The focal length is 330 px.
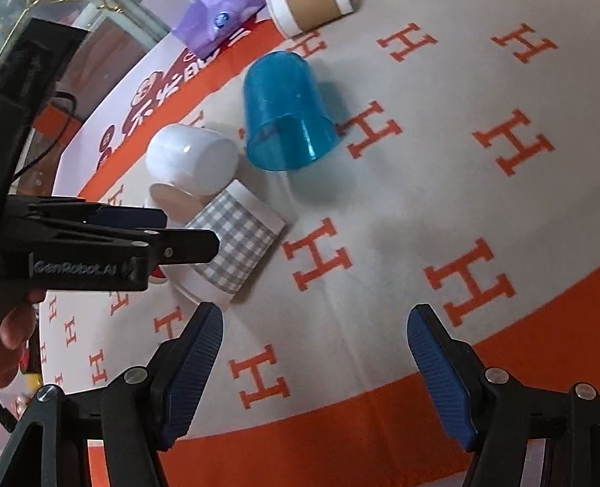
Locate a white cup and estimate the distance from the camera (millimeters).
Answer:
(194, 158), 286 millimeters

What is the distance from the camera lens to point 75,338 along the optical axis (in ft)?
1.39

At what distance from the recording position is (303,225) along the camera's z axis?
0.27 meters

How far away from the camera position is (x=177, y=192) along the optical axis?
11.98 inches

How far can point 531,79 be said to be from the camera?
198mm

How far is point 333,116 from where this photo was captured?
285mm

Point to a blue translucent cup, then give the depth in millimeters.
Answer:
(285, 111), 235 millimeters

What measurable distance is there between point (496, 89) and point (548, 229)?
0.405ft

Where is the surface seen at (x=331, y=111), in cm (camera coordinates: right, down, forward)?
(2.9, -12.2, 28.8)

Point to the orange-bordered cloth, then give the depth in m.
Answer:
(540,160), 0.185 m

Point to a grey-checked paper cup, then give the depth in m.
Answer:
[234,244], 0.237 m

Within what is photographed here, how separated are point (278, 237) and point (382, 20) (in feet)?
0.86

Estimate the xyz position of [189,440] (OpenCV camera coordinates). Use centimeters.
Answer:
(-10.8, 19.2, 26.6)

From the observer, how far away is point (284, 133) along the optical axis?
0.897 feet

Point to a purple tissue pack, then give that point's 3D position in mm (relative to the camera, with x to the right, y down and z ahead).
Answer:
(219,16), at (-127, -341, 401)

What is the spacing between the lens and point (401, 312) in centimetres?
21.1

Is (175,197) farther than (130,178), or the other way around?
(130,178)

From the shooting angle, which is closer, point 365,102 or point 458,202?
point 458,202

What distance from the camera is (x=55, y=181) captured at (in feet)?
2.29

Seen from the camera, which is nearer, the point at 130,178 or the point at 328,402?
the point at 328,402

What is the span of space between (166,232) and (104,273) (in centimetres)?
5.1

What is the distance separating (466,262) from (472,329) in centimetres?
4.5

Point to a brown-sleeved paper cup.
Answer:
(310, 2)
